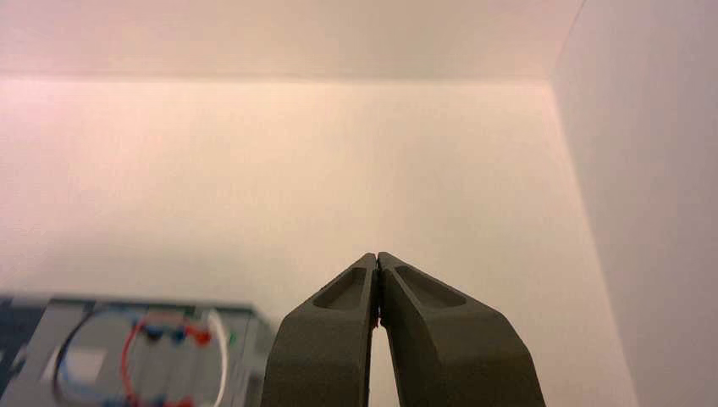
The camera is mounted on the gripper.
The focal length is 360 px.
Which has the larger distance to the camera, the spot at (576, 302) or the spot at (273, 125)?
The spot at (273, 125).
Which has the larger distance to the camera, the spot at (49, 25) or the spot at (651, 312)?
The spot at (49, 25).
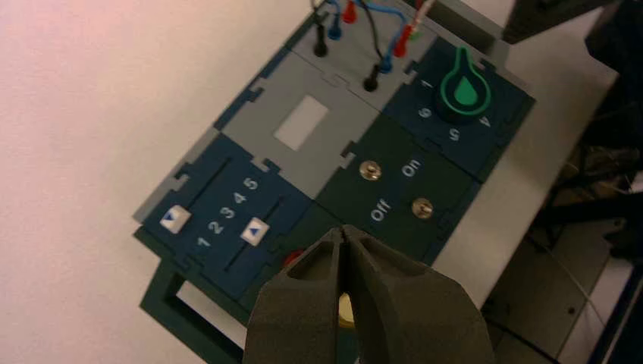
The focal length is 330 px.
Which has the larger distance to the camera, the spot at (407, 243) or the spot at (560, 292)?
The spot at (560, 292).
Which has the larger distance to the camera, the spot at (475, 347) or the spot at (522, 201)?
The spot at (522, 201).
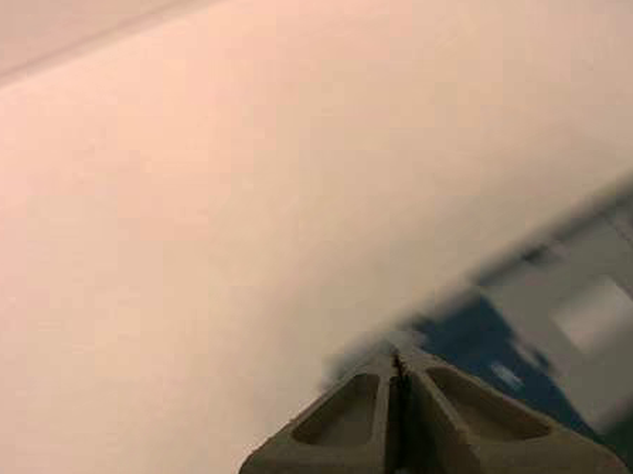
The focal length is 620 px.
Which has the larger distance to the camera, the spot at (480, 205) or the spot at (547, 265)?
The spot at (480, 205).
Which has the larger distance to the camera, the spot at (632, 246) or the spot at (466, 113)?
The spot at (466, 113).
